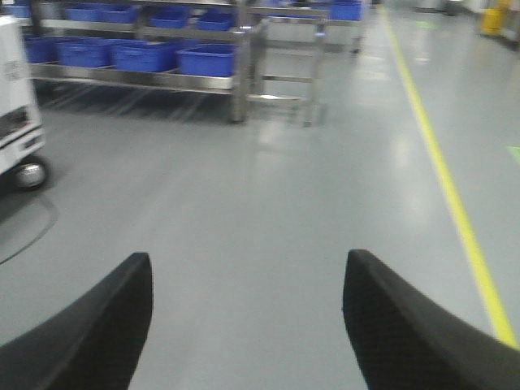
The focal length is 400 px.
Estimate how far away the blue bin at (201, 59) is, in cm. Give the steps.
Physical size ≈ 36.0 cm
Opposite edges: (178, 58), (233, 61)
Size in pixels = √((233 - 178)² + (61 - 58)²) = 55 px
Depth = focal length · physical size / size in pixels = 400 · 36.0 / 55 = 261.8 cm
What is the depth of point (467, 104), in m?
3.30
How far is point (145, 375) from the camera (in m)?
1.16
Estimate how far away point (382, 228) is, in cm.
179.9
